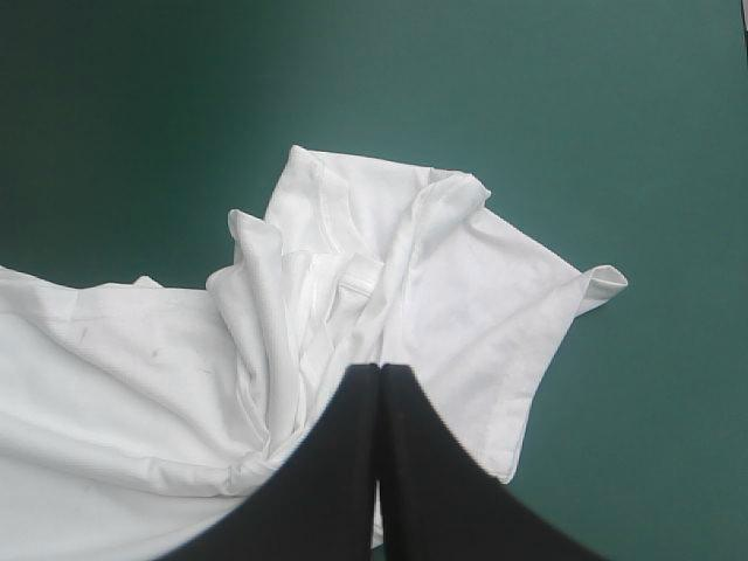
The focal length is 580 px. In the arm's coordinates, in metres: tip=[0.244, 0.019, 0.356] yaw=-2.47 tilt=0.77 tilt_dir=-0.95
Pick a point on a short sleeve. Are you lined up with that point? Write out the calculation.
Short sleeve: at (526, 316)
Going straight down, the gripper lands at: (348, 469)
Gap right in the picture ≈ 0.123 m
Gap up in the picture ≈ 0.104 m
Picture right, in the arm's axes = (cos(yaw), sin(yaw)) = (cos(-2.47), sin(-2.47)) = (-0.783, -0.622)
Picture up, in the arm's axes = (-sin(yaw), cos(yaw)) = (0.622, -0.783)
Move = gap right × picture right + gap up × picture up = 0.123 × (-0.783, -0.622) + 0.104 × (0.622, -0.783) = (-0.032, -0.158) m
Target = tip + move = (0.244, 0.019) + (-0.032, -0.158) = (0.212, -0.139) m
Length of the move = √((-0.032)² + (-0.158)²) = 0.161 m
Lined up (within 0.02 m)? 0.161 ≥ 0.02, so no
